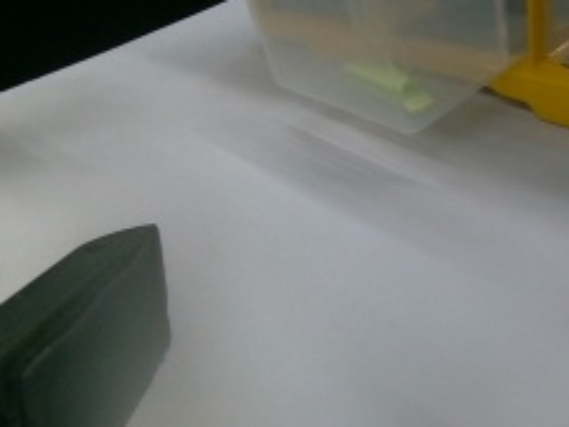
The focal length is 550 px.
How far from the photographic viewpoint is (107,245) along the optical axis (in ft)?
0.289

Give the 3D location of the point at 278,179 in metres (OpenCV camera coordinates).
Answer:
(-0.002, -0.018, 0.285)

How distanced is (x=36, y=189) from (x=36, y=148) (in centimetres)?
6.0

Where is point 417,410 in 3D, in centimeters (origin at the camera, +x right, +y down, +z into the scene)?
(4.0, 5.9, 16.2)

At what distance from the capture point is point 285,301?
21.5 cm

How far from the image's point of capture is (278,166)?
0.296 m

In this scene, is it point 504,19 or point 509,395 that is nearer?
point 509,395

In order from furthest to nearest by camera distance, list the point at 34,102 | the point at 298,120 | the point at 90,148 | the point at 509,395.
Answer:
1. the point at 34,102
2. the point at 90,148
3. the point at 298,120
4. the point at 509,395

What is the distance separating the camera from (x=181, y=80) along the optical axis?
435 millimetres

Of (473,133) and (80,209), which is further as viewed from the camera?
(80,209)

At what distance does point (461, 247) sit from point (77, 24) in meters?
0.622

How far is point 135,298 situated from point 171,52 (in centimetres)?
44.3

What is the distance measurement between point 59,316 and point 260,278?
0.161 metres

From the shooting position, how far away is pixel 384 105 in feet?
0.786

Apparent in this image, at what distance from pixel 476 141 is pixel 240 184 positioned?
0.122 meters

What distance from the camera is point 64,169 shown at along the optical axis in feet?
1.176

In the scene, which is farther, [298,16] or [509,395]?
[298,16]

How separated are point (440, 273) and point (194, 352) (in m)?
0.095

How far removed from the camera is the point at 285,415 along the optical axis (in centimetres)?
17.6

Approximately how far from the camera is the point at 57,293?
7.5cm

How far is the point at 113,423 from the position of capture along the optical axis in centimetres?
7.8

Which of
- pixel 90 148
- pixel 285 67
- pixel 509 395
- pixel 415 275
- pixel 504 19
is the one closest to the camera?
pixel 509 395

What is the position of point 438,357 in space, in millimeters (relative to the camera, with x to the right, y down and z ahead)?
(50, 47, 174)
